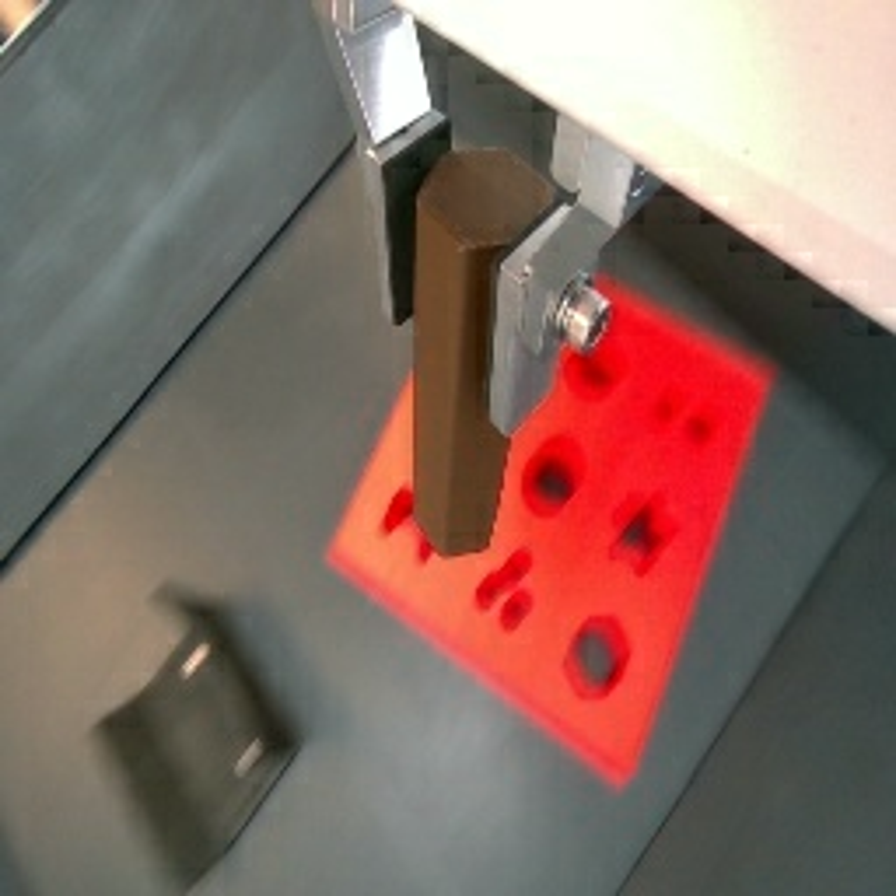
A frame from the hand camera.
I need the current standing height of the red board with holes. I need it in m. 0.05 meters
